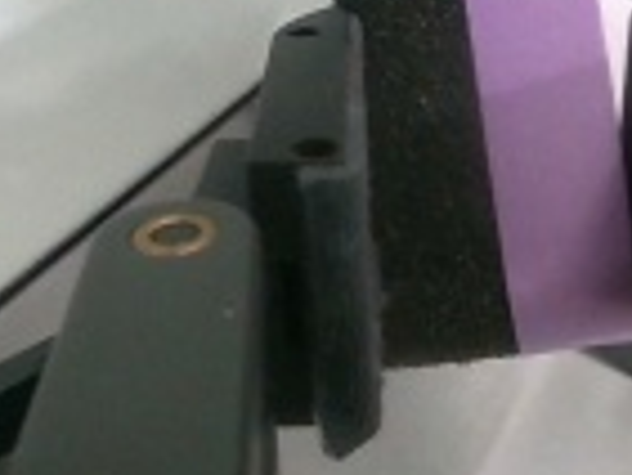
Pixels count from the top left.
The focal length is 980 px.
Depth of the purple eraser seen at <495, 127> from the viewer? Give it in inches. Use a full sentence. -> In camera coordinates, the purple eraser seen at <495, 127> has a depth of 4.5 inches.
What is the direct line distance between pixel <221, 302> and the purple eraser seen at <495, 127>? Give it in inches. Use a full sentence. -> The actual distance between pixel <221, 302> and the purple eraser seen at <495, 127> is close to 2.2 inches.
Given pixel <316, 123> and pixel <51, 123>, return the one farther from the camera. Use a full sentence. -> Seen from the camera, of pixel <316, 123> and pixel <51, 123> the further one is pixel <51, 123>.
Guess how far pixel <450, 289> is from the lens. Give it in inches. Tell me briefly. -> Pixel <450, 289> appears at a camera distance of 4.7 inches.
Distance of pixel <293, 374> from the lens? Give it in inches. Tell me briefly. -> The range from the camera to pixel <293, 374> is 3.5 inches.
